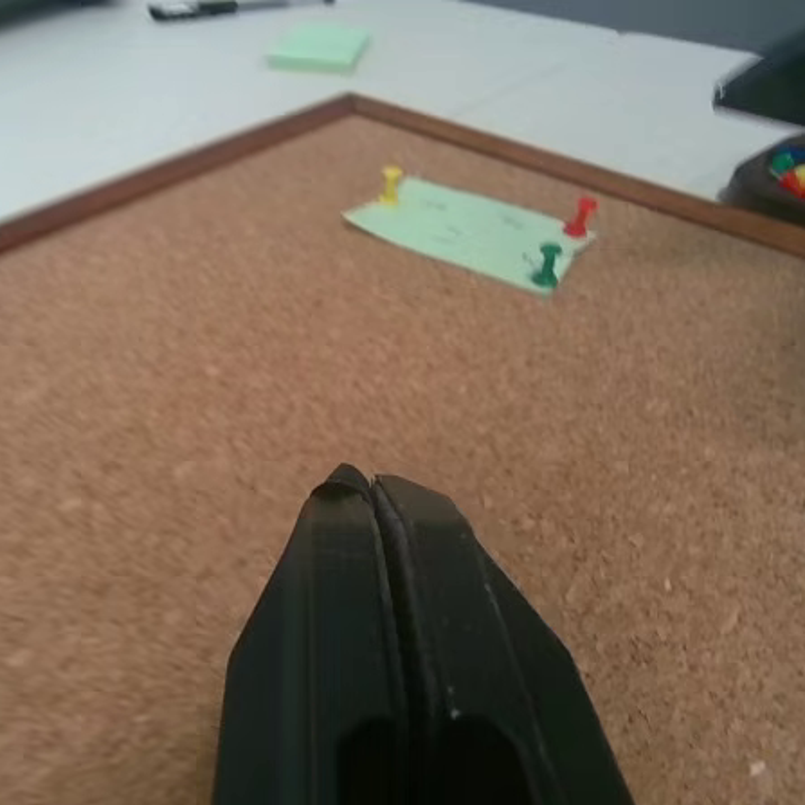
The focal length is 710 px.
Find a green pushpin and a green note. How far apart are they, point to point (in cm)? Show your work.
Green pushpin: at (546, 278), depth ≈ 22.2 cm
Green note: at (314, 45), depth ≈ 43.9 cm
Gap across the image ≈ 20.7 cm
Depth gap = 43.9 - 22.2 = 21.7 cm
Distance = √(gap across the image² + depth gap²) = √(20.7² + 21.7²) = 30.0 cm
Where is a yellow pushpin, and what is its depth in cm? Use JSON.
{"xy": [393, 171], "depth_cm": 25.5}
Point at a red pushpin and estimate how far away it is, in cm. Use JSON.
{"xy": [577, 226], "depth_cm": 24.3}
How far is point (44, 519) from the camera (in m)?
0.148
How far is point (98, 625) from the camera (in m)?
0.130
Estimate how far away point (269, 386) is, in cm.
18.2
